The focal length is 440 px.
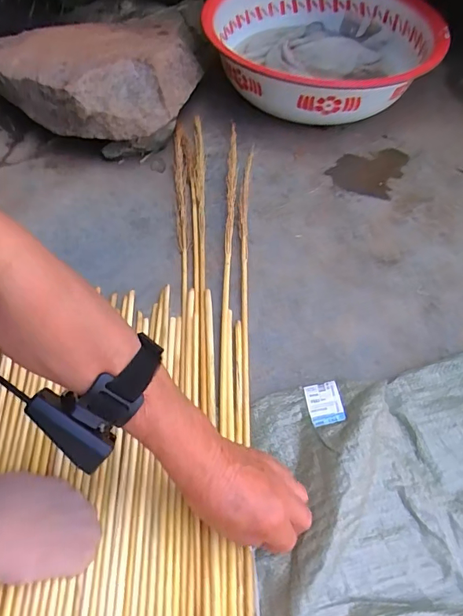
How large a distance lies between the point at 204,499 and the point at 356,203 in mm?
491

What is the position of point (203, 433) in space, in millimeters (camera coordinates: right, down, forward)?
(-22, 97, 346)

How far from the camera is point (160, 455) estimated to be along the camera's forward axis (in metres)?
0.322

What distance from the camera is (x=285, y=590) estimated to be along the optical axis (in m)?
0.386

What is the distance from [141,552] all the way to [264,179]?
52.2 cm

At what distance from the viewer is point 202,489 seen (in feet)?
1.103

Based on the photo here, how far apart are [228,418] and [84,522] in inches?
6.44

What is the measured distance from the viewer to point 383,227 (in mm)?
638

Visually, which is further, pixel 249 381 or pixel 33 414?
pixel 249 381

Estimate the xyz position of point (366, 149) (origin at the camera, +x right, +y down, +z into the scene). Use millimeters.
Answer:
(224, -263, 738)

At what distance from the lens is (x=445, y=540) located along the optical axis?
407mm

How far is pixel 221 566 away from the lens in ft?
1.281

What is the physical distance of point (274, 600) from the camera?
38.6cm

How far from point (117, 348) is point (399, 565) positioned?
311mm

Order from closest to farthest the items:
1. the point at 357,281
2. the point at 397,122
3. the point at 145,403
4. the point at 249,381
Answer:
1. the point at 145,403
2. the point at 249,381
3. the point at 357,281
4. the point at 397,122

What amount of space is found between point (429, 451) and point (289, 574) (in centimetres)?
17.9

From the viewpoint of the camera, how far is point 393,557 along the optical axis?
398 millimetres

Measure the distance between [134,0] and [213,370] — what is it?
0.951 m

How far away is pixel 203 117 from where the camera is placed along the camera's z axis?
0.740 meters

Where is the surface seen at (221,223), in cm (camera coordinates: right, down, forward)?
(-1.3, -11.7, 60.9)

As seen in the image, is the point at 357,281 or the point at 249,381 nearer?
the point at 249,381

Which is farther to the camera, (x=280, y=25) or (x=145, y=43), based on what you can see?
(x=280, y=25)

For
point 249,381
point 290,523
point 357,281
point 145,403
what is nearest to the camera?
point 145,403
